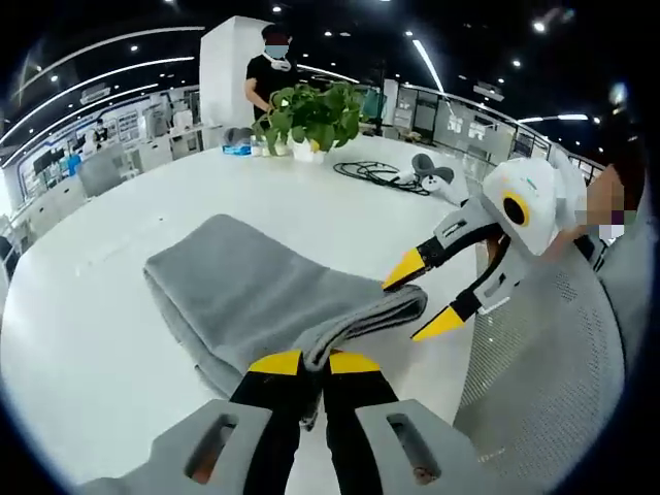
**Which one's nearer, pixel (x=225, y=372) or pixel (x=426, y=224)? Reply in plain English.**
I'd say pixel (x=225, y=372).

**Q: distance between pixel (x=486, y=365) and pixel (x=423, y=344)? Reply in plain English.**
About 9.4cm, straight-line.

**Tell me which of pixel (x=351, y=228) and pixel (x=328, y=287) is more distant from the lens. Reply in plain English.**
That would be pixel (x=351, y=228).

